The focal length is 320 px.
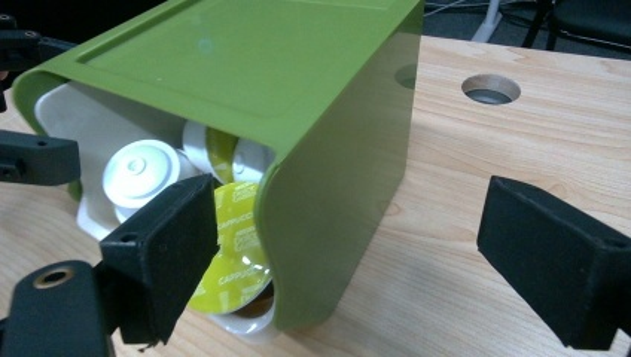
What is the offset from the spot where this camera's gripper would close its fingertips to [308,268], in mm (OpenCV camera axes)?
(-11, 28, 12)

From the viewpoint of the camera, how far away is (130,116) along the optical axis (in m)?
0.181

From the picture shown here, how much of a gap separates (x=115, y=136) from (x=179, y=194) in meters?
0.132

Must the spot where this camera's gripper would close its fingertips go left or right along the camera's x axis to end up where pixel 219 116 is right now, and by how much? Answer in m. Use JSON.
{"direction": "left", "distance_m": 0.038}

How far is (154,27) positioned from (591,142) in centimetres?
30.4

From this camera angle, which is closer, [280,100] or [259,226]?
[259,226]

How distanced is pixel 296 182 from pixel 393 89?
0.267 feet

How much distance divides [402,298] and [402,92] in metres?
0.113

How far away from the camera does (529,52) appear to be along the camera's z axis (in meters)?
0.328

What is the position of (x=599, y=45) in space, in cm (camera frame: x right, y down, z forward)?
(61.0, -28.5, 69.1)

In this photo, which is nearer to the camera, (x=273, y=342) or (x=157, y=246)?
(x=157, y=246)

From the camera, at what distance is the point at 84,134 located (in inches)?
6.50

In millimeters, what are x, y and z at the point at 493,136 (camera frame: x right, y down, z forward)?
(143, -34, 257)

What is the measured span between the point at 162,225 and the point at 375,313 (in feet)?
0.484

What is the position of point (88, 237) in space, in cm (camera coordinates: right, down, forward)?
(-17.0, 4.4, 24.1)

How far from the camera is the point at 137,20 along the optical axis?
0.167 meters

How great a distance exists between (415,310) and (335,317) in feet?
0.146

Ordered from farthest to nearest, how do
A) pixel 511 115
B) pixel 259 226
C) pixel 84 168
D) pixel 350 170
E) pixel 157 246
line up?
pixel 511 115 → pixel 84 168 → pixel 350 170 → pixel 259 226 → pixel 157 246

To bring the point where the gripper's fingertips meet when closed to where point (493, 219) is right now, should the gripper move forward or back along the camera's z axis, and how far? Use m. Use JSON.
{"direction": "back", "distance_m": 0.027}

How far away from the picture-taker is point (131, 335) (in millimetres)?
63

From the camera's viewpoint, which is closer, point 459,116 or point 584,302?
point 584,302

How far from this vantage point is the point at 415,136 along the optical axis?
269 millimetres

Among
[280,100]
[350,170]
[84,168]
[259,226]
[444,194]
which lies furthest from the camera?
[444,194]

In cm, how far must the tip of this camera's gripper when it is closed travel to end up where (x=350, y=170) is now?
2.3

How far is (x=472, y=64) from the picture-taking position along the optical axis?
1.072ft

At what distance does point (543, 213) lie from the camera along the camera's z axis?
70 millimetres

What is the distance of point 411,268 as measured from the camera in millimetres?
194
